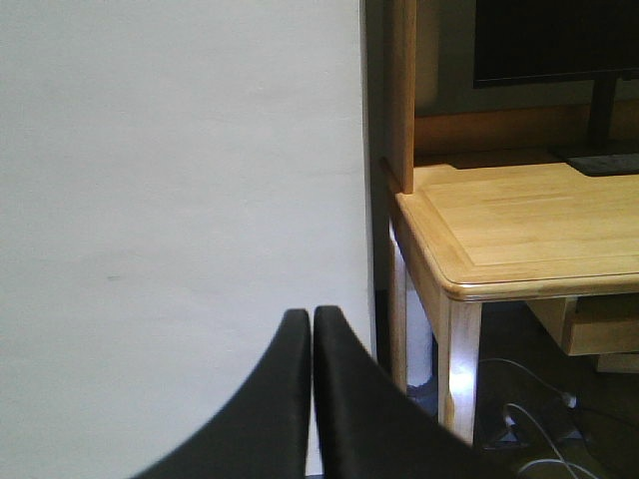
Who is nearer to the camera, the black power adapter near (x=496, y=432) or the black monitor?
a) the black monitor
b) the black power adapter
a
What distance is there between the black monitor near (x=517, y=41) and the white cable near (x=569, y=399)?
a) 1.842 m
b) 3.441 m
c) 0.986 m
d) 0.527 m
c
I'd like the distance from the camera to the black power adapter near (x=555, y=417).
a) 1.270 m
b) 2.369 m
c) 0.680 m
a
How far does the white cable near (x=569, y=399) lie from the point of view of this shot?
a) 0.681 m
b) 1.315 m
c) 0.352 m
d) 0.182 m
b
